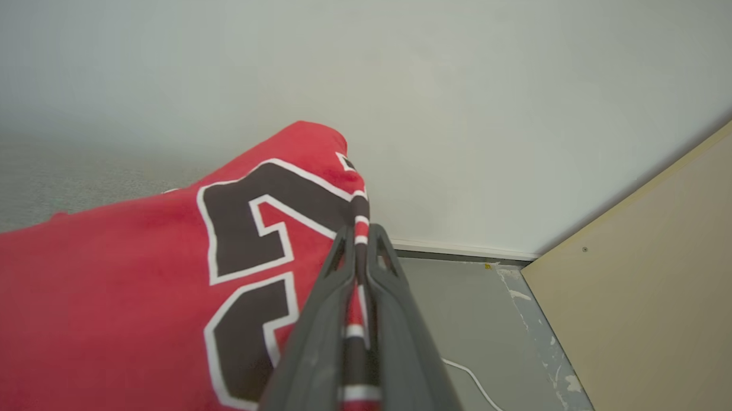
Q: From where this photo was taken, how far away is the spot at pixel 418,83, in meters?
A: 0.414
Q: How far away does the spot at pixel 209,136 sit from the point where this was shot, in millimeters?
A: 424
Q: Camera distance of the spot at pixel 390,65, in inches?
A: 15.5
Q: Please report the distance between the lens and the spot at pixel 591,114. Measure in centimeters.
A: 48.2
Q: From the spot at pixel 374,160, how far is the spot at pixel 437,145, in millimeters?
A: 109
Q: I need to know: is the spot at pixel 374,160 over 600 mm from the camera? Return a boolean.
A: false
